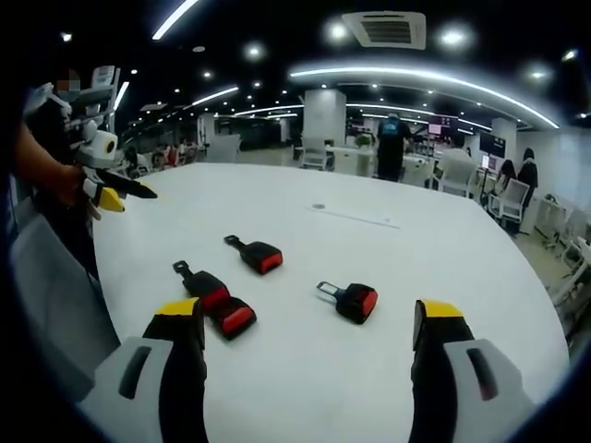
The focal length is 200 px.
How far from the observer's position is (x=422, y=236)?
447 millimetres

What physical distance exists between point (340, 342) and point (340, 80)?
5.545 metres

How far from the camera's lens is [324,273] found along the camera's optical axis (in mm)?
329

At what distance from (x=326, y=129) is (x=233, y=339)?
545.4 cm

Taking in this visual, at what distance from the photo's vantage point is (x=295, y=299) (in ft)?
0.893

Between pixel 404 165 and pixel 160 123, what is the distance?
669.7 centimetres

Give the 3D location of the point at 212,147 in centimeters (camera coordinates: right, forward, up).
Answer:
(-93.0, 180.0, 75.4)

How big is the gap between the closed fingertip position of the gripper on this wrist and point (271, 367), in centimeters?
11.7

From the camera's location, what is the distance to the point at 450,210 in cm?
63.9

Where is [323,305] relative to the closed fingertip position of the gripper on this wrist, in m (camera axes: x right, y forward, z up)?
(0.027, 0.137, -0.062)

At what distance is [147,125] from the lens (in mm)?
4135

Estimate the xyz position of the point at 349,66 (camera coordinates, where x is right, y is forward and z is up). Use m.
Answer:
(1.092, 3.388, 3.497)

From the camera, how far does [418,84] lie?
3.305 meters

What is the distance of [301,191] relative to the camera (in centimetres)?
81.3

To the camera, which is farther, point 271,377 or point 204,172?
point 204,172

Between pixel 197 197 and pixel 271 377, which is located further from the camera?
pixel 197 197

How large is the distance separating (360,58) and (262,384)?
486.3 centimetres

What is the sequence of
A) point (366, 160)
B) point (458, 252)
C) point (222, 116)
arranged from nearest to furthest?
point (458, 252)
point (366, 160)
point (222, 116)

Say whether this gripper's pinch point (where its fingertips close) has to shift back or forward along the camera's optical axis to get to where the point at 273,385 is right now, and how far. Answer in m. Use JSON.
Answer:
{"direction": "forward", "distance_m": 0.021}

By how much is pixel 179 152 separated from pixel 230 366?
18.219 feet

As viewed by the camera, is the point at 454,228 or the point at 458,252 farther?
the point at 454,228

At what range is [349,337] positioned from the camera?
0.680ft

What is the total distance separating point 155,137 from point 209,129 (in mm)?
1863

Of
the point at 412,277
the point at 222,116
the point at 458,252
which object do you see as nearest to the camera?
the point at 412,277

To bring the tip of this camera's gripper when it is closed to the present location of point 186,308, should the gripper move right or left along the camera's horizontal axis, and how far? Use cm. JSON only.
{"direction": "left", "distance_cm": 6.9}

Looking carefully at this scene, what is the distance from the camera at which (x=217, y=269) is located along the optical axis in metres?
0.330

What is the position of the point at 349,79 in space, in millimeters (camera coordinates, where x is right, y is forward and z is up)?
(1225, 3997, 3588)
